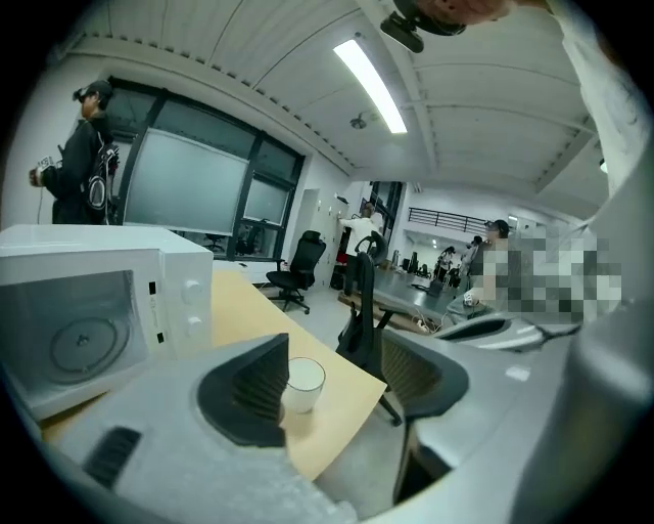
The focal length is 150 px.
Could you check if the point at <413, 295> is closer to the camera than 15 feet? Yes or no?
Yes
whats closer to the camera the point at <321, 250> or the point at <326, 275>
The point at <321, 250>
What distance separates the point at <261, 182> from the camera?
7.8 feet
